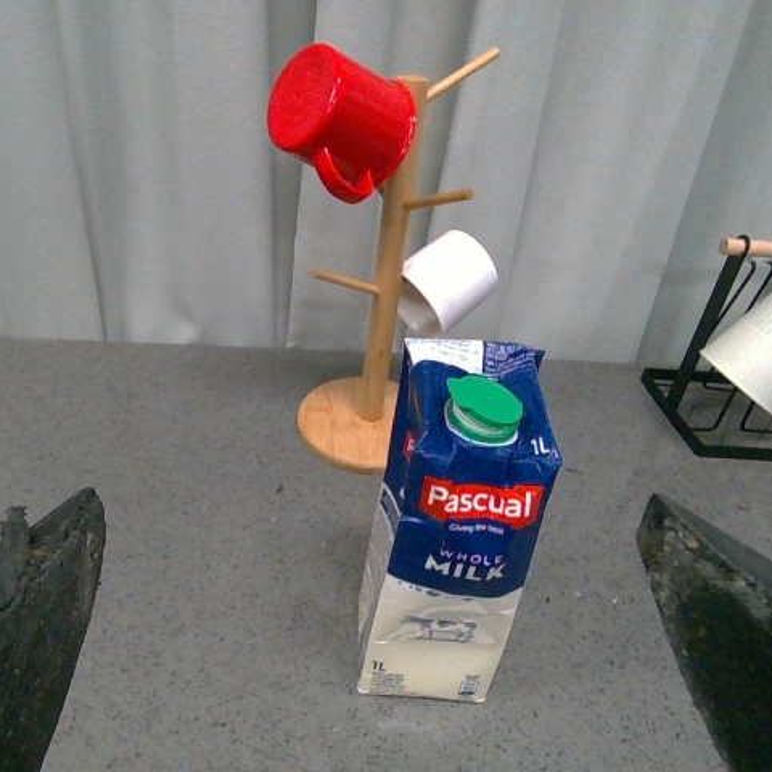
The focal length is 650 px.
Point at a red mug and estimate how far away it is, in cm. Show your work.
Pixel: (344, 119)
Opposite edges: (284, 66), (398, 166)
Apparent size = sqrt((398 - 284)**2 + (166 - 66)**2) = 152 px
Actual size ~ 9.5 cm
Distance from the camera = focal length * actual size / apparent size = 650 * 9.5 / 152 = 40.6 cm
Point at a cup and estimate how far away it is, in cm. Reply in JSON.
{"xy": [769, 353], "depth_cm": 51.5}
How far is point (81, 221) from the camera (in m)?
0.63
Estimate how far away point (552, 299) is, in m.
0.68
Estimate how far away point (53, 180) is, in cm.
60.5
